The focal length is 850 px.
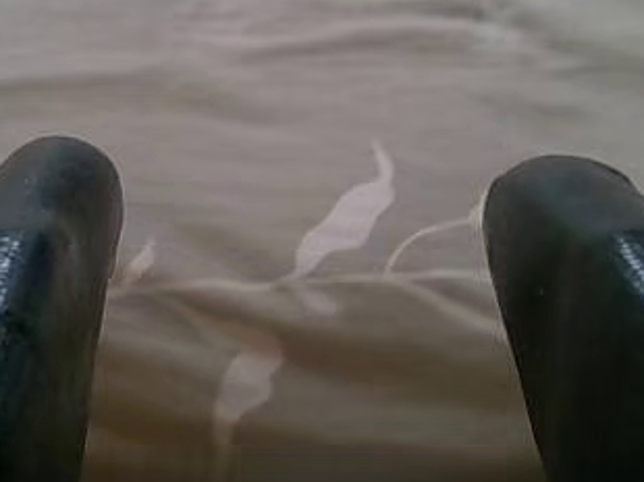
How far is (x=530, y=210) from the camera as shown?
92mm

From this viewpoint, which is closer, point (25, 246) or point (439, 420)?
point (25, 246)

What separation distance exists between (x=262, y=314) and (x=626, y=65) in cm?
20.5

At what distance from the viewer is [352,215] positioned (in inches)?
13.52

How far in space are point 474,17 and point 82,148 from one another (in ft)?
1.081

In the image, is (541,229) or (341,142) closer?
(541,229)

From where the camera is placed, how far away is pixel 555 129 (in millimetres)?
370

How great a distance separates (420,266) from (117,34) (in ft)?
0.567

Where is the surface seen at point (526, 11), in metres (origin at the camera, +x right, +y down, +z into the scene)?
(0.097, -0.110, 0.401)

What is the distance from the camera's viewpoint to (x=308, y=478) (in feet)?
1.111

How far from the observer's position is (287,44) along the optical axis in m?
0.379

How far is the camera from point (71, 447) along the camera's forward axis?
0.080 metres

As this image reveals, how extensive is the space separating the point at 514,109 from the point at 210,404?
181 millimetres

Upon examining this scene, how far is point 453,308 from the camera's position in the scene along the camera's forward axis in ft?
1.092

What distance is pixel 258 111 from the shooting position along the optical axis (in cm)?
36.1

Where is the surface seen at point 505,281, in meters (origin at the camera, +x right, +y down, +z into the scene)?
(0.021, 0.005, 0.102)

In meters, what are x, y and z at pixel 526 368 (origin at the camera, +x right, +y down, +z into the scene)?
(0.023, 0.014, 0.099)

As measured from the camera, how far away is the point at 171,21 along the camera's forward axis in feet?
1.243

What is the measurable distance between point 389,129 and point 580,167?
10.63 inches

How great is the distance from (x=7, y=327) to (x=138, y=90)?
31.1cm
